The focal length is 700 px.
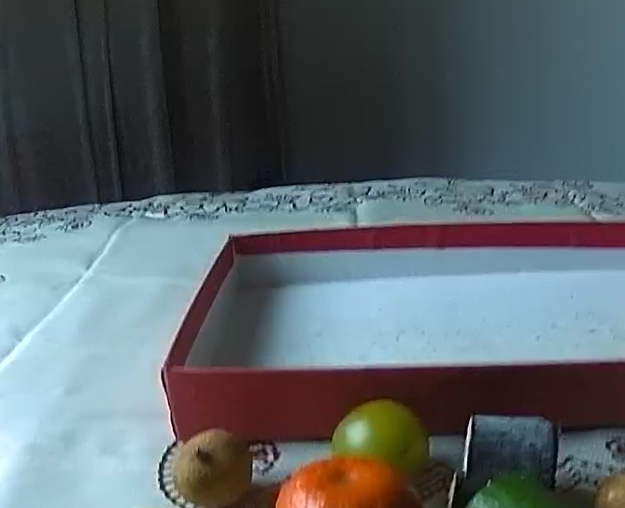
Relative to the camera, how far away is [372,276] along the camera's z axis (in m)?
0.44

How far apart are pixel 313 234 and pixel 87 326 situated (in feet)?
0.49

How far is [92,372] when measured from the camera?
34.7 centimetres

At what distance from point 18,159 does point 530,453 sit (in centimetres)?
79.9

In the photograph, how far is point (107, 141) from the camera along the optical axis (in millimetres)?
992

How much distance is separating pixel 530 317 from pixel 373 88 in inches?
40.85

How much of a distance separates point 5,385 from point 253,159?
44.05 inches

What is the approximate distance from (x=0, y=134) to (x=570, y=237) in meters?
0.67

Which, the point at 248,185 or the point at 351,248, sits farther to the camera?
the point at 248,185

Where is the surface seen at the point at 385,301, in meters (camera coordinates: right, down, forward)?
(0.042, 0.027, 0.402)

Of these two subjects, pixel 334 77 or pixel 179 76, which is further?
pixel 334 77

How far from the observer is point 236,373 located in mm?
263

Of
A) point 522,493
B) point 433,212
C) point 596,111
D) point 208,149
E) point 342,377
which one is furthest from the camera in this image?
point 208,149

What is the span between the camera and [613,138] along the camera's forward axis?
3.865 ft

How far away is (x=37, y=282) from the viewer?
0.49 metres

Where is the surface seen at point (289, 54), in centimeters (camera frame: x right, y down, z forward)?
(-5.4, -41.2, 139.9)

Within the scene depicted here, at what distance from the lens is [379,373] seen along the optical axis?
0.26 meters

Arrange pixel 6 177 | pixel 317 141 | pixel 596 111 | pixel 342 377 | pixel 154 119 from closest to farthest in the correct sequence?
pixel 342 377, pixel 6 177, pixel 154 119, pixel 596 111, pixel 317 141

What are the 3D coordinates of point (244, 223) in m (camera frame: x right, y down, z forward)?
(-0.057, -0.026, 0.586)

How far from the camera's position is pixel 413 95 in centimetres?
131.6

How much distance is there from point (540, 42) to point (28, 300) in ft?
3.38

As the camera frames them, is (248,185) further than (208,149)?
Yes

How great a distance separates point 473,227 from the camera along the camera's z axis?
43.7 centimetres
